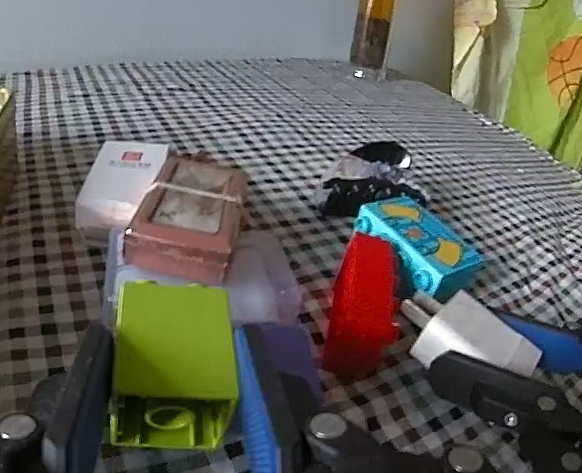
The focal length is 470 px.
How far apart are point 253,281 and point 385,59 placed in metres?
0.545

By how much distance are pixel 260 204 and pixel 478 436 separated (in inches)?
7.12

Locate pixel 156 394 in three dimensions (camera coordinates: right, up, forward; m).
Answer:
(-0.030, -0.037, 0.100)

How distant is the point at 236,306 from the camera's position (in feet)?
0.565

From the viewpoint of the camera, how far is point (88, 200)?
0.203 metres

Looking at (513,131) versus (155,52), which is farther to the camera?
(513,131)

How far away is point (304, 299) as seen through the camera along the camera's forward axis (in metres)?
0.219

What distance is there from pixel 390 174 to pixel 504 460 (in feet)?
0.598

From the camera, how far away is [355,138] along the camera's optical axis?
1.348 ft

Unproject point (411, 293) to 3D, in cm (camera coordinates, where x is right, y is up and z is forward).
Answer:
(5.9, -2.7, 22.0)

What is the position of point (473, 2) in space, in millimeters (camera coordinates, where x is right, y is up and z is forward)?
(343, 390, 696)

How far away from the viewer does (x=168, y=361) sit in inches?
4.24

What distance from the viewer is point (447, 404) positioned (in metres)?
0.183

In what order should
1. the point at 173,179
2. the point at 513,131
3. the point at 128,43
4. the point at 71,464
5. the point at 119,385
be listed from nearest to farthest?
the point at 71,464
the point at 119,385
the point at 173,179
the point at 128,43
the point at 513,131

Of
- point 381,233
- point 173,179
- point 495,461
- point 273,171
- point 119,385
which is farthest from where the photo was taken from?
point 273,171

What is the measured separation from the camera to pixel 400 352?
0.203 metres

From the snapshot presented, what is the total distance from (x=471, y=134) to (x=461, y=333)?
415 mm

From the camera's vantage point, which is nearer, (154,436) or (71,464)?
(71,464)

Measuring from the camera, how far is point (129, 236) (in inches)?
6.44

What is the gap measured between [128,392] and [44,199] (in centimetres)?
18.2

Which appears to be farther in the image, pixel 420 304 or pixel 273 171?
pixel 273 171

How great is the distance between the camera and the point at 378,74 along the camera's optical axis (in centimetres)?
63.8

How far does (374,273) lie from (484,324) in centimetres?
5.2
